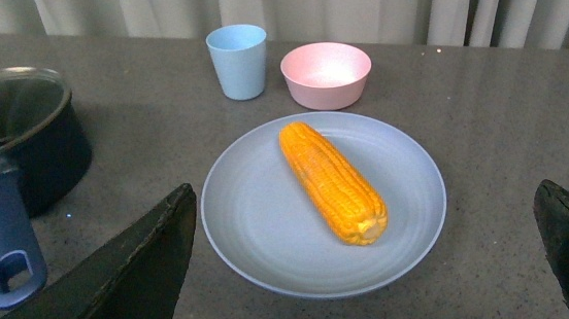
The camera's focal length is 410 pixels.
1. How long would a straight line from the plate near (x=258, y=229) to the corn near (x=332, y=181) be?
8.3 cm
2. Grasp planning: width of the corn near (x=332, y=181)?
4.8 cm
